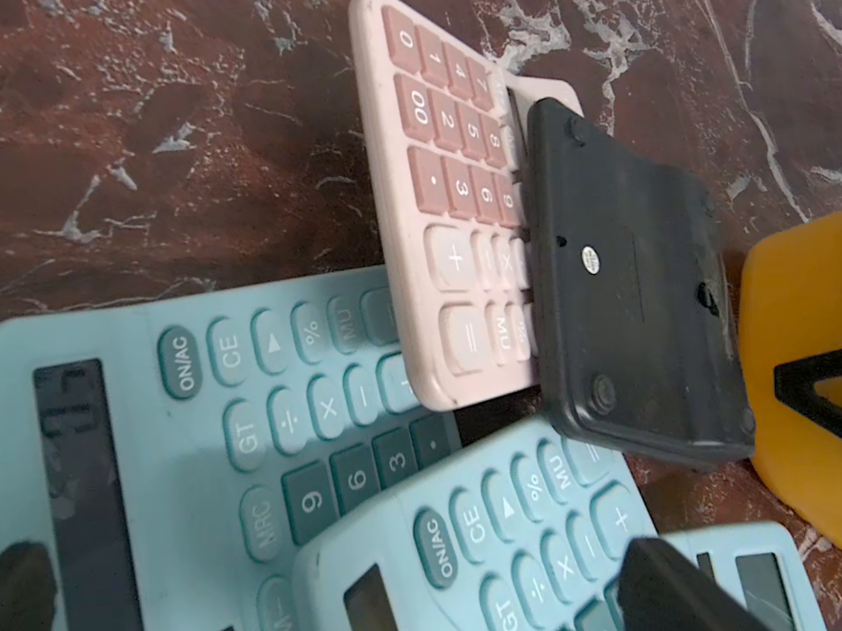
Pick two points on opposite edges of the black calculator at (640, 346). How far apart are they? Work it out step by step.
True size ~ 11.4 cm
Opposite edges: (620, 143), (652, 457)
Apparent size = sqrt((652 - 620)**2 + (457 - 143)**2) = 316 px
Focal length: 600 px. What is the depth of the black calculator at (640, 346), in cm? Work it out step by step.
Depth = focal length * true size / apparent size = 600 * 11.4 / 316 = 21.6 cm
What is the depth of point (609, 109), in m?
0.327
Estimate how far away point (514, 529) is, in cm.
17.1
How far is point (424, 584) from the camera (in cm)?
15.2
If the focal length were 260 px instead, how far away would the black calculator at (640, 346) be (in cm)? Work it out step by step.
Depth = focal length * true size / apparent size = 260 * 11.4 / 316 = 9.4 cm
